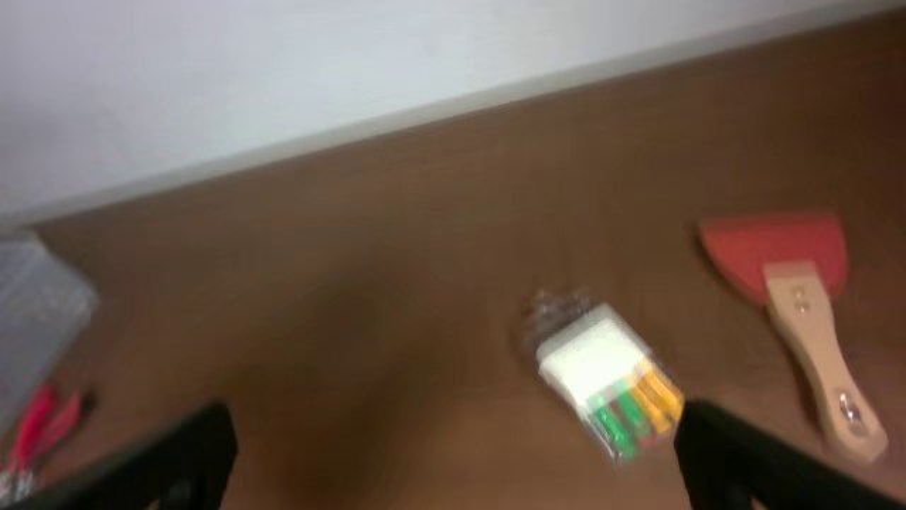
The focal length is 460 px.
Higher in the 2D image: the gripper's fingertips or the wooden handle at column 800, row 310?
the wooden handle at column 800, row 310
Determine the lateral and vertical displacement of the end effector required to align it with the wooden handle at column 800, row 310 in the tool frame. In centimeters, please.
24.6 to the right, 9.8 down
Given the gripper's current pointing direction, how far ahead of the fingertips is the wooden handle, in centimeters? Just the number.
20.4
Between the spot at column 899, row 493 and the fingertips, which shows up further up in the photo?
the fingertips
